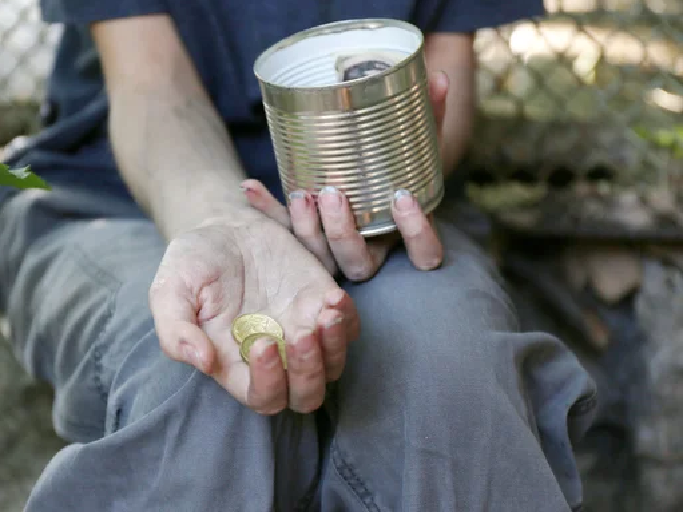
the metal tin can at 353,115 width, estimated - 8 cm.
measured depth of the metal tin can at 353,115 - 69 cm.
